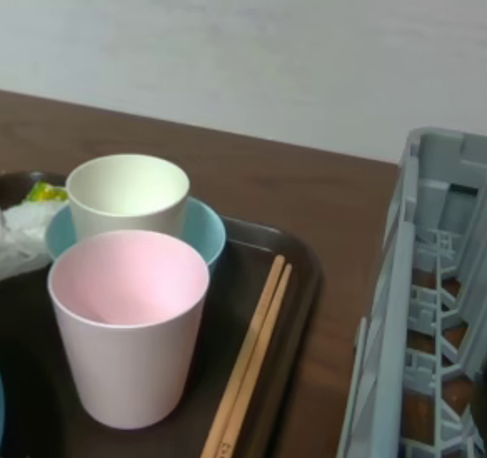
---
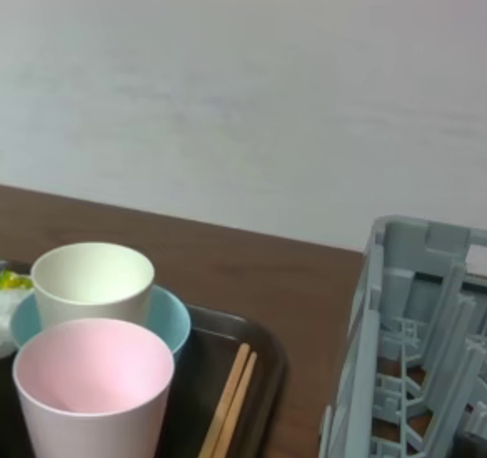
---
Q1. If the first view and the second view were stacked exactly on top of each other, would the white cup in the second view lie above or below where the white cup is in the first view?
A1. below

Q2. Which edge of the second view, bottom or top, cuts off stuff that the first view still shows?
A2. bottom

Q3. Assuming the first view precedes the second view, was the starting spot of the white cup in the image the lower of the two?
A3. no

